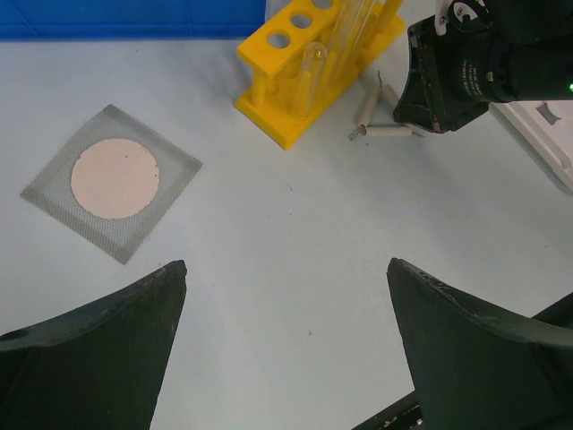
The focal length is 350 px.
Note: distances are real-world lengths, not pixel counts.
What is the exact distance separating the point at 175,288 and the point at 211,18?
343 millimetres

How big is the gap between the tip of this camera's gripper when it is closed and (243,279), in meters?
0.203

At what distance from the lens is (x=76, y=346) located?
2.87 inches

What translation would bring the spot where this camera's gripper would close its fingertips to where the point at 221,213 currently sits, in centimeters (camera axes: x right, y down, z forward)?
(-6.8, -2.2, 20.8)

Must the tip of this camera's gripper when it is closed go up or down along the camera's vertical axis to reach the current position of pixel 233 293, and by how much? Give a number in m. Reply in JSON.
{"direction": "down", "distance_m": 0.055}

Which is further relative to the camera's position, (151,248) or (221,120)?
(221,120)

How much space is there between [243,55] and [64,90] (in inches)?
8.19

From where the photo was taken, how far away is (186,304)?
1.085 feet

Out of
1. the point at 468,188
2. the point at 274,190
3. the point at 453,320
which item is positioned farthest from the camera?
the point at 468,188

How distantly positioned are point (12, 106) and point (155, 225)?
19.7 centimetres

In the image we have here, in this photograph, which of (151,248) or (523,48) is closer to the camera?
(523,48)

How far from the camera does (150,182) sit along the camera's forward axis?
35.6 centimetres

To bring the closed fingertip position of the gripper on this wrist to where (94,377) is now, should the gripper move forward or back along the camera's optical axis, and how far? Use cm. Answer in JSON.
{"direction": "back", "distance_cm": 7.0}

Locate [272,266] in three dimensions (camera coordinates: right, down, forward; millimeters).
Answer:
(-17, 49, 350)

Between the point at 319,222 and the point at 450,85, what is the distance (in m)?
0.176

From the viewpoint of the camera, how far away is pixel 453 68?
0.292 meters

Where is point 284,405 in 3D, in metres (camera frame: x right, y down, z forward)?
(-0.005, 0.172, 0.319)

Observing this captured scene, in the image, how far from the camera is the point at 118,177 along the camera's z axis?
35.2 cm

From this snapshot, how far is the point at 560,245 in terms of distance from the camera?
0.399 m

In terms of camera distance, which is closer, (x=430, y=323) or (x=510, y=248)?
(x=430, y=323)

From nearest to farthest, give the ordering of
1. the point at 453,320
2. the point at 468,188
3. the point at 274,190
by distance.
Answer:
the point at 453,320 → the point at 274,190 → the point at 468,188

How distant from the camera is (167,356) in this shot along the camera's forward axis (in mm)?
128

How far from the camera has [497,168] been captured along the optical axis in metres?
0.414

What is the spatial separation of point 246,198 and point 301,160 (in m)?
0.074

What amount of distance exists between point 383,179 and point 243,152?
0.519ft

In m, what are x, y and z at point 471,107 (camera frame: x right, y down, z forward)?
(0.168, -0.102, 0.321)

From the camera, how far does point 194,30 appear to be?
0.390 meters
